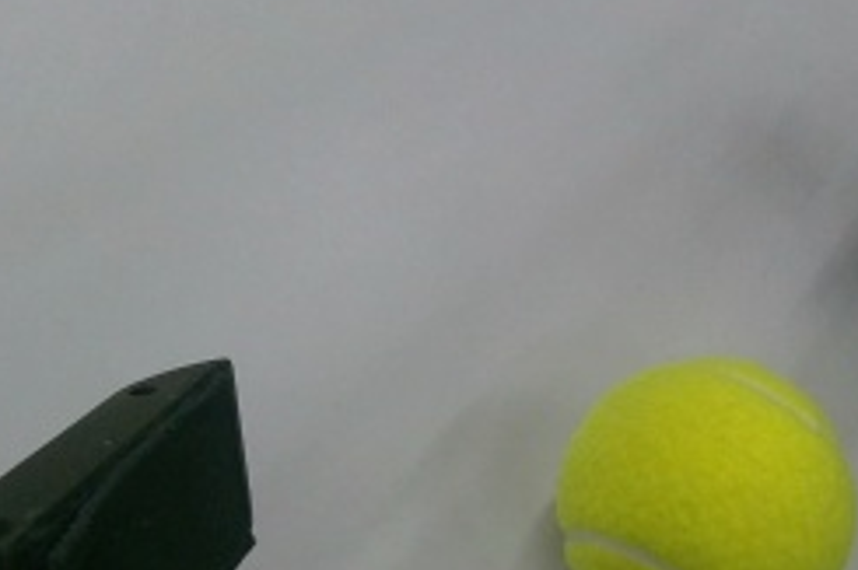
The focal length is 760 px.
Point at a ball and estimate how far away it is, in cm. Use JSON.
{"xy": [705, 501], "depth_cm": 14.4}
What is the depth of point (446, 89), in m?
0.257
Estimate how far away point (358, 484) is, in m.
0.189
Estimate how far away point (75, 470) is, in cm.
6.8
